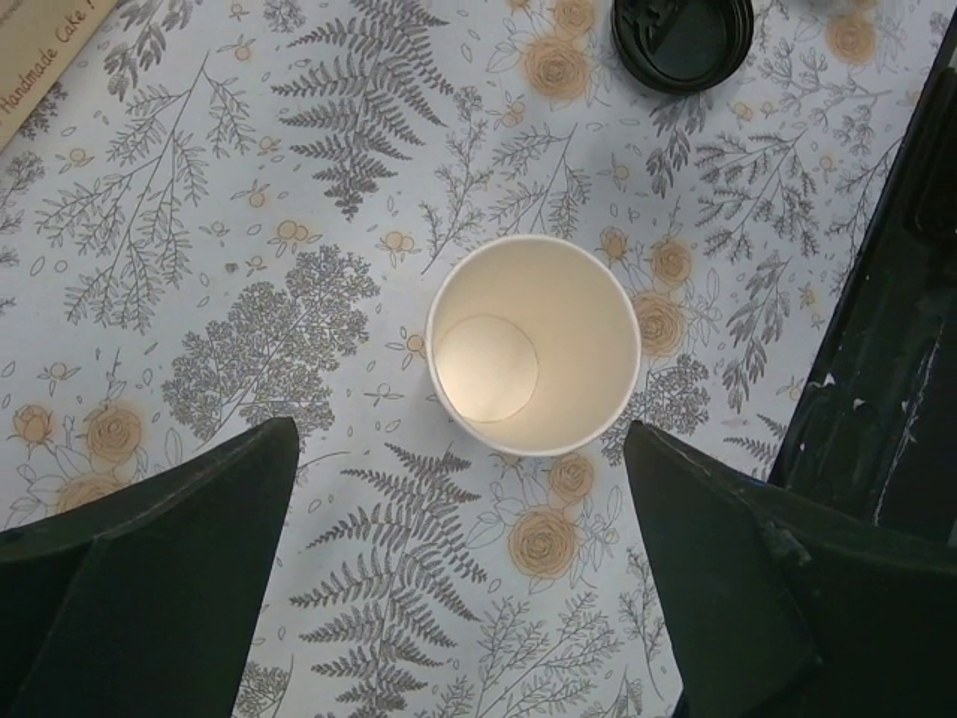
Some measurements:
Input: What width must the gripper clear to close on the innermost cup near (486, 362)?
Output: 56 millimetres
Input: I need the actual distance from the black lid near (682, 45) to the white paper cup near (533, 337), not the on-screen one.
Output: 215 millimetres
